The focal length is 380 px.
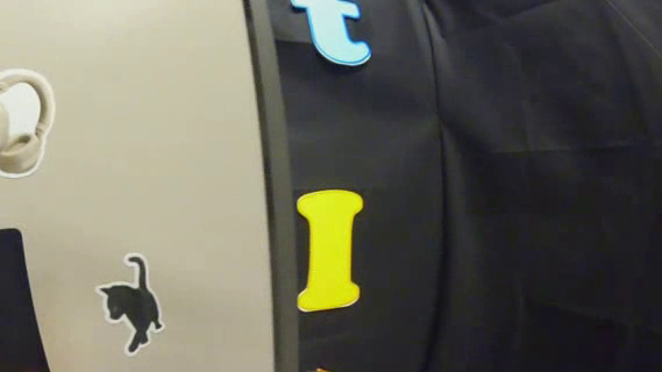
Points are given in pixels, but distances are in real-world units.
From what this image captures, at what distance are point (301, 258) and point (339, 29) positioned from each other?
0.66 meters

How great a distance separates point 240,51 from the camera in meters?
0.28

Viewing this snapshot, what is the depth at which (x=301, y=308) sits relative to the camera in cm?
84.8

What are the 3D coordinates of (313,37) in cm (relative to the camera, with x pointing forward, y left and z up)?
(88.0, 1.9, 42.2)

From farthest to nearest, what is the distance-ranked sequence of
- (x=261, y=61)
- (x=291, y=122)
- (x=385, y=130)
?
(x=385, y=130)
(x=291, y=122)
(x=261, y=61)

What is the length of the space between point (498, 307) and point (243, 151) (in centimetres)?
86.4

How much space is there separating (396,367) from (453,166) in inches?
25.96

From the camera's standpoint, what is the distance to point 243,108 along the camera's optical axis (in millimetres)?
272

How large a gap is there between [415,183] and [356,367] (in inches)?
22.96

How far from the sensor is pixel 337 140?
35.37 inches

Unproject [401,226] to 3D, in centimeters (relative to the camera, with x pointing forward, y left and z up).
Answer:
(97.1, -19.1, -11.4)

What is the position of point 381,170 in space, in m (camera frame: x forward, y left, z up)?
(0.948, -0.130, 0.046)

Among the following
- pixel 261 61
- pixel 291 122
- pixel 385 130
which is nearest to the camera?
pixel 261 61

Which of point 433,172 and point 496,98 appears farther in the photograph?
point 433,172

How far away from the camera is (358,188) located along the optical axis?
91.8 cm

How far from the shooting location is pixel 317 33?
34.62 inches

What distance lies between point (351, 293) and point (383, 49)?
2.428 ft

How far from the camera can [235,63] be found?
0.27 m

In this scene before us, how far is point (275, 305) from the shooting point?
0.946 feet

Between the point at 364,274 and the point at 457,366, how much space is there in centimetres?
43.7

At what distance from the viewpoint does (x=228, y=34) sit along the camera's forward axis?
0.870 ft

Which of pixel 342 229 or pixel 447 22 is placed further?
pixel 447 22
